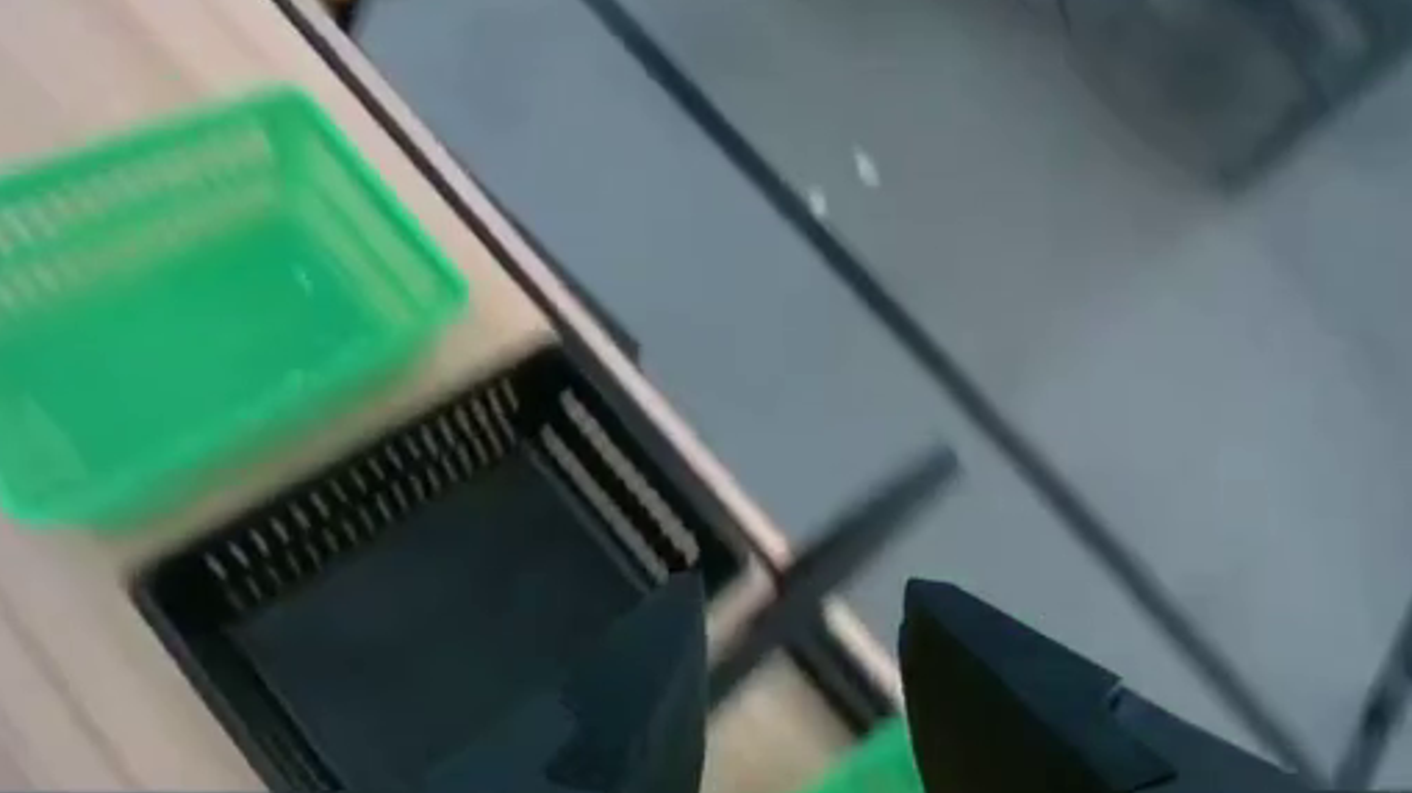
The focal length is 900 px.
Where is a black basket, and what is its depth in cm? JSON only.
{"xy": [398, 597], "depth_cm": 32.9}
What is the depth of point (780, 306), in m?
1.486
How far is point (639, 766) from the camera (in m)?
0.063
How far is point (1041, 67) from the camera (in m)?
2.047
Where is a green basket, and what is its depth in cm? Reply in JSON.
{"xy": [134, 306], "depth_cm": 34.3}
